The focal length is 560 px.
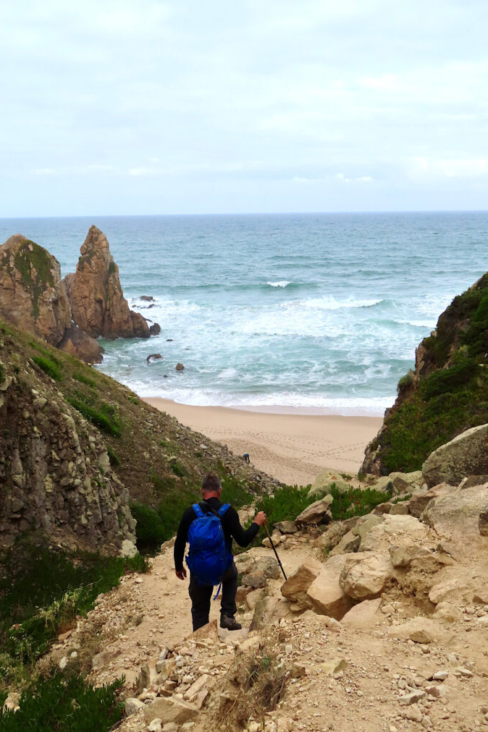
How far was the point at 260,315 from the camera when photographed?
6197cm

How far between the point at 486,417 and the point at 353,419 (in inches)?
683

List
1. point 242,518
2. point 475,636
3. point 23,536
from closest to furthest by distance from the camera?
1. point 475,636
2. point 23,536
3. point 242,518

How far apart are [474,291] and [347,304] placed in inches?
1802

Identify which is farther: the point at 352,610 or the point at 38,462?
the point at 38,462

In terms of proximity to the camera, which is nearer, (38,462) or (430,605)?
(430,605)

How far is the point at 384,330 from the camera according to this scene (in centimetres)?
5239

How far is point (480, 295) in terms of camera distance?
19.1m

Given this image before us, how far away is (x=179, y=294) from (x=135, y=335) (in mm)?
23929

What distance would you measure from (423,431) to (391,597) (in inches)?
421

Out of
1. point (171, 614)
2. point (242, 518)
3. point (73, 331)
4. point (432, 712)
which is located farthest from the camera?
point (73, 331)

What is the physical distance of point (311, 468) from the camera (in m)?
26.1

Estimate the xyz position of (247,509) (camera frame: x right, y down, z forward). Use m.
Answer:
(0.09, 3.84, 14.98)

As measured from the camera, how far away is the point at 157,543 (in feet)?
44.5

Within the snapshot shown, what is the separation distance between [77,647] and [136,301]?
2548 inches

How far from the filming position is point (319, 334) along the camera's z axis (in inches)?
2053

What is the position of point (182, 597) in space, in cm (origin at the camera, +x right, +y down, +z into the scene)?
(-102, 388, 937)

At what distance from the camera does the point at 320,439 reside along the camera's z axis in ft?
96.9

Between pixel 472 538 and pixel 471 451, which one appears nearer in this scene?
pixel 472 538

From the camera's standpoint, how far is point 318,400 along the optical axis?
118 ft

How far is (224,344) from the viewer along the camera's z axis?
5069 centimetres

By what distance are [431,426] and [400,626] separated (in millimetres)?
11553

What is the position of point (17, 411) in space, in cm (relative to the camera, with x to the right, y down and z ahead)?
(-448, 91, 1105)
